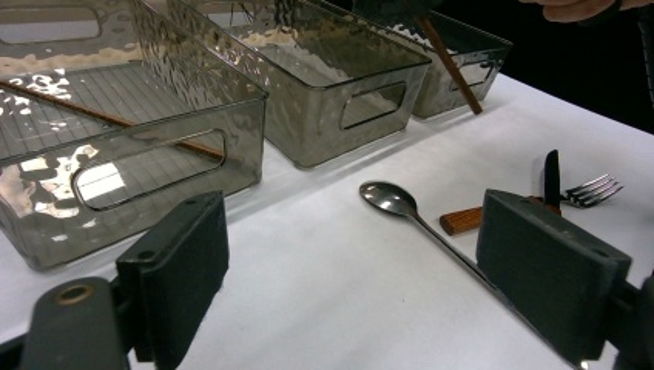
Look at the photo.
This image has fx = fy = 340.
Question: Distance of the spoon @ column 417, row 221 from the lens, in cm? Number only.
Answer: 25.5

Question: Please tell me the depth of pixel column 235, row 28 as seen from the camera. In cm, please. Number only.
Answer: 44.3

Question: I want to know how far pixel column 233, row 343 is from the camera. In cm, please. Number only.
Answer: 17.2

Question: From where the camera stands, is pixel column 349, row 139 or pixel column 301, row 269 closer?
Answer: pixel column 301, row 269

